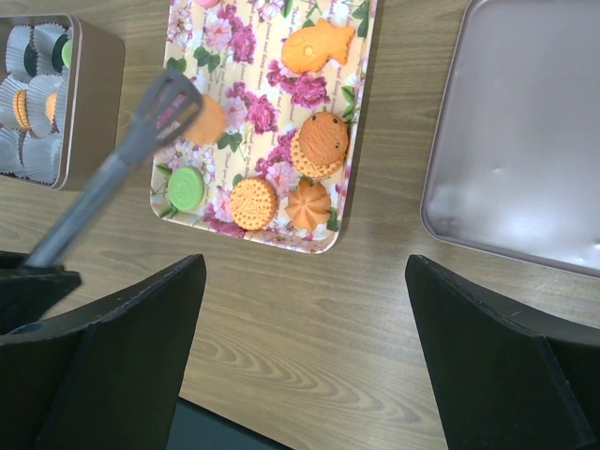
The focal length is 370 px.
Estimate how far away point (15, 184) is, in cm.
51.2
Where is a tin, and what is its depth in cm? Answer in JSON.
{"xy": [94, 103], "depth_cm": 39.2}
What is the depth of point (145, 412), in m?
0.11
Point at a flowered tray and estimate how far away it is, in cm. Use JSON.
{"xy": [239, 42], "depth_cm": 33.9}
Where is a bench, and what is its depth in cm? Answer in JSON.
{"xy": [281, 319], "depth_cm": 34.1}
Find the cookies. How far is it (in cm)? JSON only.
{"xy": [253, 202], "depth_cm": 33.0}
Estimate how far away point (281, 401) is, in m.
0.35
